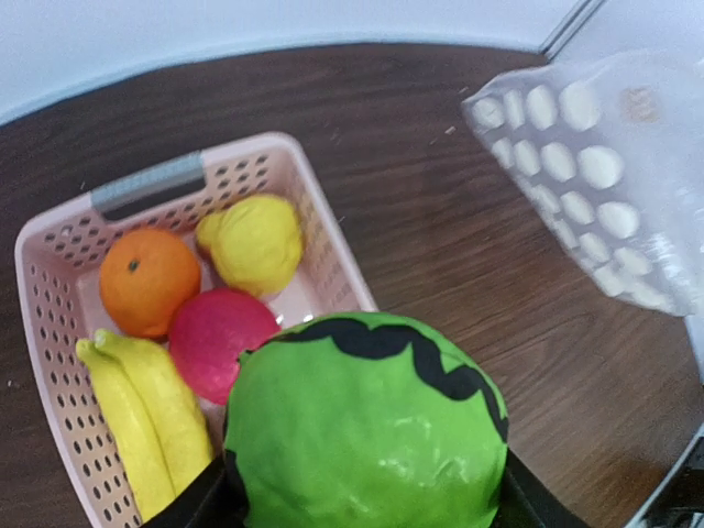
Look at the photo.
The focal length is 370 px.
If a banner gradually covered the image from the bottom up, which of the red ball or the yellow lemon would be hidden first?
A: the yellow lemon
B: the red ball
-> B
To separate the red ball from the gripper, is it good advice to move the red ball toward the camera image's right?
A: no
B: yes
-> A
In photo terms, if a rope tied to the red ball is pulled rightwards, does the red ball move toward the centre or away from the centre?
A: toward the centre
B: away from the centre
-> A
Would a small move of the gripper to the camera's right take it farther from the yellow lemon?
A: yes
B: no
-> A
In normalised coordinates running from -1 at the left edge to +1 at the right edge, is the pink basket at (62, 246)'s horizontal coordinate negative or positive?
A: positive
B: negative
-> B
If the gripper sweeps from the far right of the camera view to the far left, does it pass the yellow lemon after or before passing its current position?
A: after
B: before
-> A
